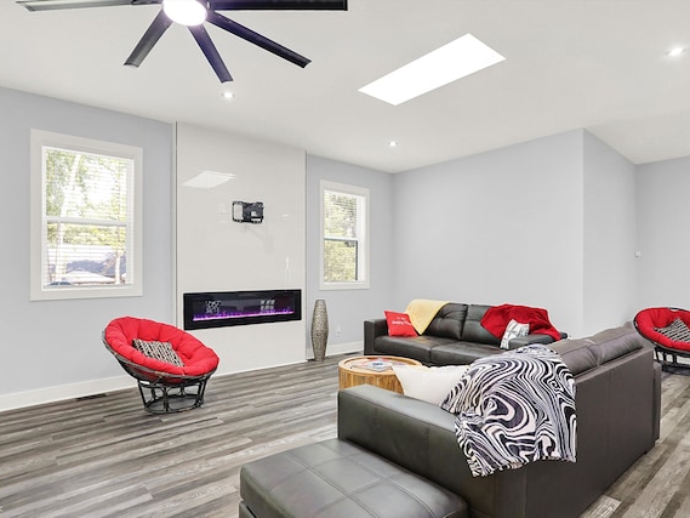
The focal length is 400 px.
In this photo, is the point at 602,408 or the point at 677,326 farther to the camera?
the point at 677,326

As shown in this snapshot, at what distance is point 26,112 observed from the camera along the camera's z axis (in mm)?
3916

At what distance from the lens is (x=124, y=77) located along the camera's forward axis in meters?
3.54

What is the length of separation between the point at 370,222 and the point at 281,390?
332 centimetres

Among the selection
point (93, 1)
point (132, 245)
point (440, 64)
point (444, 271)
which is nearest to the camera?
point (93, 1)

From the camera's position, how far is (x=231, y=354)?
16.5 feet

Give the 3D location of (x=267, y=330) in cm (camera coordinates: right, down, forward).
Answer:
(-102, 94, 534)

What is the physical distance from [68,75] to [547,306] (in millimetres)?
5449

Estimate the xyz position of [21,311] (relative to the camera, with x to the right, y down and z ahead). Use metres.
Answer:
(-3.04, 0.49, 3.87)

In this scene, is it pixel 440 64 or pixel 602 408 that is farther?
pixel 440 64

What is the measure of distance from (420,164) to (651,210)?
3496 millimetres

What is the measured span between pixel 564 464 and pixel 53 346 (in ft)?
14.5

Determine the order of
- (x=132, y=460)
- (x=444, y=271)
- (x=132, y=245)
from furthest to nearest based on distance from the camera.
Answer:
1. (x=444, y=271)
2. (x=132, y=245)
3. (x=132, y=460)

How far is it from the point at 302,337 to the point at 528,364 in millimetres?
4257

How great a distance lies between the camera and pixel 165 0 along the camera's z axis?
1.87 meters

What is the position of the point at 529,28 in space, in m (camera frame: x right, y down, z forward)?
(1.25, -1.56, 2.72)

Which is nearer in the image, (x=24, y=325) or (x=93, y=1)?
(x=93, y=1)

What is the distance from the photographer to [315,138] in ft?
17.0

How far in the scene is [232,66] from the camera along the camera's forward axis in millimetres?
3316

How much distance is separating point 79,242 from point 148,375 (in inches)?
69.2

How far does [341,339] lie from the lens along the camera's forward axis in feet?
20.6

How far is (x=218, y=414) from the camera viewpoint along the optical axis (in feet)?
11.8

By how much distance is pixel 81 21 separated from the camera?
8.98ft
